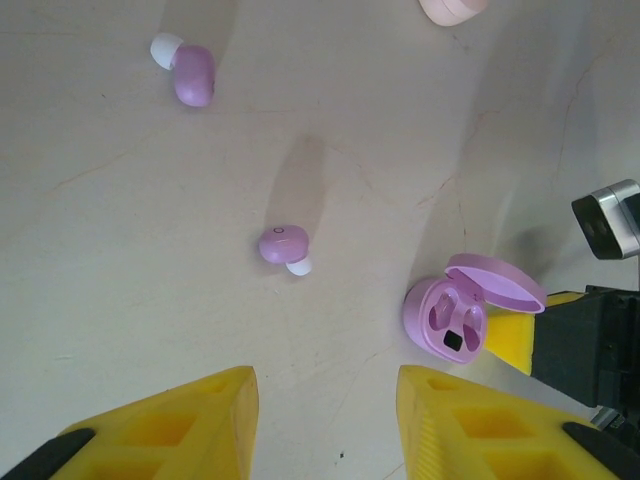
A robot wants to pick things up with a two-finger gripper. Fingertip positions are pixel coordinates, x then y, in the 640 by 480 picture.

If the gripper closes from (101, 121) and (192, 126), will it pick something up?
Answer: No

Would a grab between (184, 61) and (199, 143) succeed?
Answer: No

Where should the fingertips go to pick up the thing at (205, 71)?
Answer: [[117, 24], [234, 116]]

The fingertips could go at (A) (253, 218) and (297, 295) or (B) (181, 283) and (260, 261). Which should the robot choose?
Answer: A

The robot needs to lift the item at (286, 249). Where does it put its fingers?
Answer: [[277, 299], [285, 200]]

